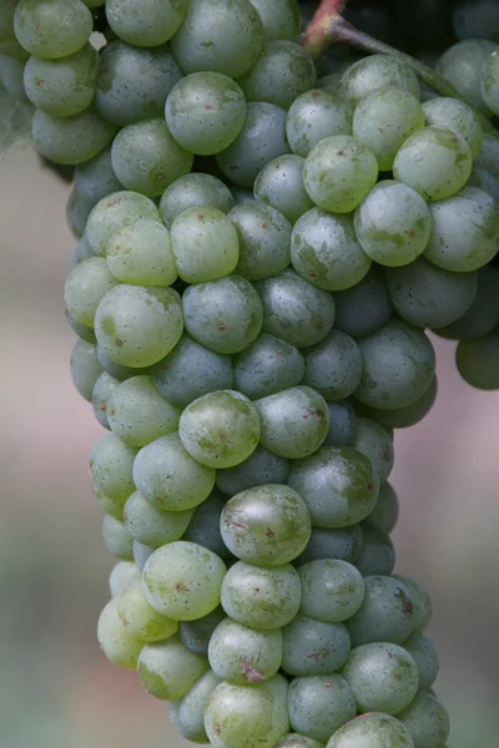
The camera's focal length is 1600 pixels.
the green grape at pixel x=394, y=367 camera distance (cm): 26.9
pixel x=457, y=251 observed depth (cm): 25.6
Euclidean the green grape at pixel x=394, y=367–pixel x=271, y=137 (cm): 4.3
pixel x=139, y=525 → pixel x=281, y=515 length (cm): 2.5
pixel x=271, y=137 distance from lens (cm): 26.4
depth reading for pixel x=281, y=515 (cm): 25.3
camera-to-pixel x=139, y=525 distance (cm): 26.2
